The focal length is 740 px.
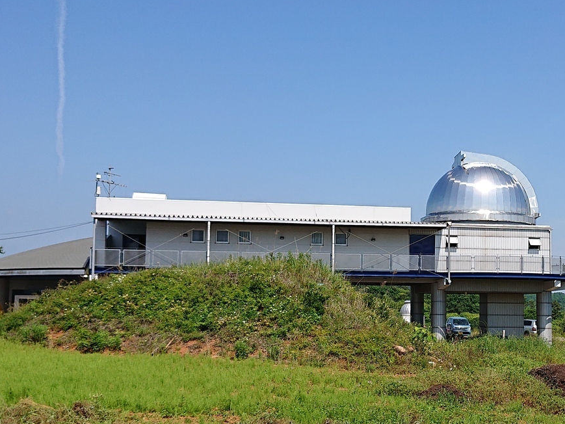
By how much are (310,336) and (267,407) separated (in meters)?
9.97

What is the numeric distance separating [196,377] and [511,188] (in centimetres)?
2459

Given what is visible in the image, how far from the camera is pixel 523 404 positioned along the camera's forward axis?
558 inches

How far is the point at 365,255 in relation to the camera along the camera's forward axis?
112ft

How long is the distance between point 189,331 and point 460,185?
18313 millimetres

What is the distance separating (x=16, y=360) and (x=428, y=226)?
799 inches

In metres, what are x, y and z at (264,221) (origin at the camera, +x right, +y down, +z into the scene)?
(-0.73, 0.43, 34.31)

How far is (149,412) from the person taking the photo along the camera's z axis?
42.3ft

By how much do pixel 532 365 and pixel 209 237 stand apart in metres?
17.4

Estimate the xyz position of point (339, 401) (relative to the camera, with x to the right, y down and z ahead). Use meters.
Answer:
(1.07, 3.54, 13.82)

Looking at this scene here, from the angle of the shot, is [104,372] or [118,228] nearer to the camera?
[104,372]

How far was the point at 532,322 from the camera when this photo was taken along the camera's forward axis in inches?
2026

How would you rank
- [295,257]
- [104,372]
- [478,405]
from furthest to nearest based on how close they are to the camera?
[295,257]
[104,372]
[478,405]

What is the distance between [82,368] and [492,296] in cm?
2253

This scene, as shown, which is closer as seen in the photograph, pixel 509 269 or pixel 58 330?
pixel 58 330

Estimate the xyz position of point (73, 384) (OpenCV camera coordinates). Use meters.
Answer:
(-3.88, 3.30, 14.97)

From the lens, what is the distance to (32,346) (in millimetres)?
24151

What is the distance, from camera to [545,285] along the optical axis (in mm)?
33663

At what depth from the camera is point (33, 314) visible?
2712cm

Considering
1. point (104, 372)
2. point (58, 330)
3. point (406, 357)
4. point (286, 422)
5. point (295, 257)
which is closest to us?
point (286, 422)

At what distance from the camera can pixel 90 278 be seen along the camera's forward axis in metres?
31.6

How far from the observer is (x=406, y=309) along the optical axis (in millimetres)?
49797

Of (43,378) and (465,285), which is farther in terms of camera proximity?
(465,285)
